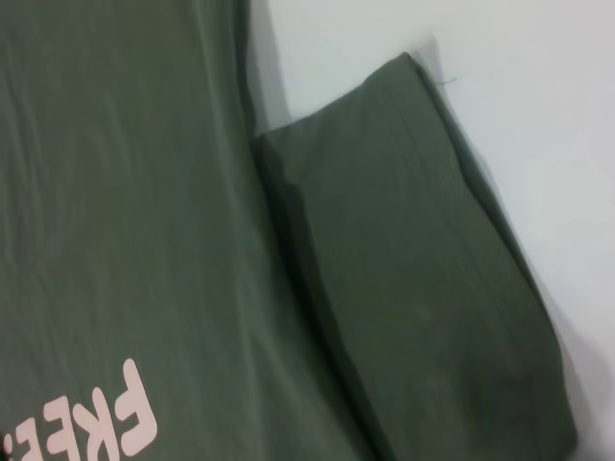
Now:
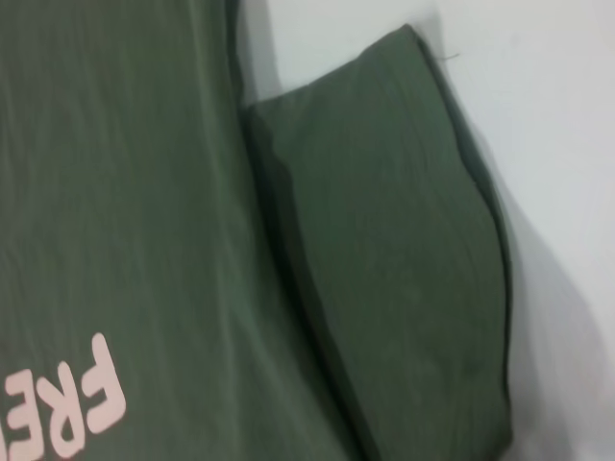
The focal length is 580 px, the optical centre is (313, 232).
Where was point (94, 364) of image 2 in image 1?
[126, 389]
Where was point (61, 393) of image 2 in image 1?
[96, 418]
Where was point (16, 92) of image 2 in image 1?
[44, 131]
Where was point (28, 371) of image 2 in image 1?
[64, 397]
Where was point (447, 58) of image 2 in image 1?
[445, 82]
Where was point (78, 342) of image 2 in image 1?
[110, 367]
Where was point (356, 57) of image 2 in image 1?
[360, 85]
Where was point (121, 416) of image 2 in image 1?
[153, 439]
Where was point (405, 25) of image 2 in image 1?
[403, 53]
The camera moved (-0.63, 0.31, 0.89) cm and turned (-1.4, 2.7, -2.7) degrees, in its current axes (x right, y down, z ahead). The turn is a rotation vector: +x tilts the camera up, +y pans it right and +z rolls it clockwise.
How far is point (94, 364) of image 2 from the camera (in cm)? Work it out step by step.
Match in image 1: (126, 389)
Lens distortion: small
Corrected for the turn = (126, 389) rotated by (1.4, -2.7, 2.7) degrees = (90, 367)
Disparity in x = 90 - 94 = -4 px, too small to triangulate
Estimated depth ≈ 31.5 cm
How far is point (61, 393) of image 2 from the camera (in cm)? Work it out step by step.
Match in image 1: (96, 418)
Lens distortion: small
Corrected for the turn = (96, 418) rotated by (1.4, -2.7, 2.7) degrees = (58, 395)
Disparity in x = 58 - 61 = -3 px, too small to triangulate
Estimated depth ≈ 33.1 cm
